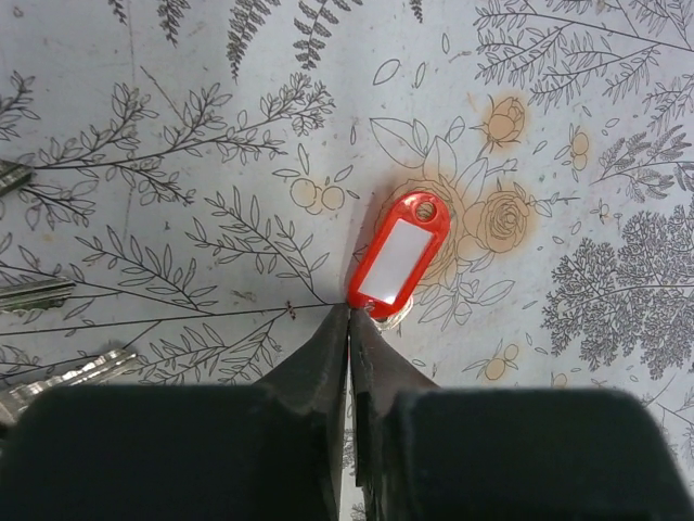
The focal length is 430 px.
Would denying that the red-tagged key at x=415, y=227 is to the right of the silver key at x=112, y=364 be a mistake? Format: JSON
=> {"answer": "yes"}
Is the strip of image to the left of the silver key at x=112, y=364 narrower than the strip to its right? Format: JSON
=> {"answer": "yes"}
